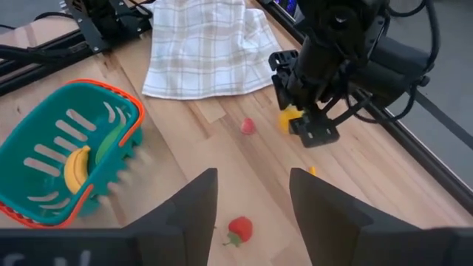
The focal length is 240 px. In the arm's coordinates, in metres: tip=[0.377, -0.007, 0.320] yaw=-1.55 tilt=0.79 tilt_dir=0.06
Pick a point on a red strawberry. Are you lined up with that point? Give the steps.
Red strawberry: pixel (240, 225)
Where the gripper would land, going straight down: (248, 224)
Gap right in the image ≈ -0.013 m
Gap up in the image ≈ -0.003 m
Image right, in the arm's axes = (cos(yaw), sin(yaw)) = (cos(-1.55), sin(-1.55)) = (0.021, -1.000)
Image up, in the arm's axes = (-sin(yaw), cos(yaw)) = (1.000, 0.021)
Move = gap right × image right + gap up × image up = -0.013 × (0.021, -1.000) + (-0.003) × (1.000, 0.021) = (-0.003, 0.013) m
Target = tip + move = (0.377, -0.007) + (-0.003, 0.013) = (0.374, 0.006) m
Distance to move = √((-0.003)² + 0.013²) = 0.013 m
Lined up (within 0.02 m)? 0.013 < 0.02, so yes
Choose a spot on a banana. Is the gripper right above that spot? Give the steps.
Banana: pixel (76, 174)
Where the gripper would land, going straight down: (248, 224)
Gap right in the image ≈ -0.297 m
Gap up in the image ≈ 0.080 m
Image right, in the arm's axes = (cos(yaw), sin(yaw)) = (cos(-1.55), sin(-1.55)) = (0.021, -1.000)
Image up, in the arm's axes = (-sin(yaw), cos(yaw)) = (1.000, 0.021)
Move = gap right × image right + gap up × image up = -0.297 × (0.021, -1.000) + 0.080 × (1.000, 0.021) = (0.074, 0.299) m
Target = tip + move = (0.377, -0.007) + (0.074, 0.299) = (0.451, 0.292) m
Distance to move = √(0.074² + 0.299²) = 0.308 m
Lined up (within 0.02 m)? 0.308 ≥ 0.02, so no
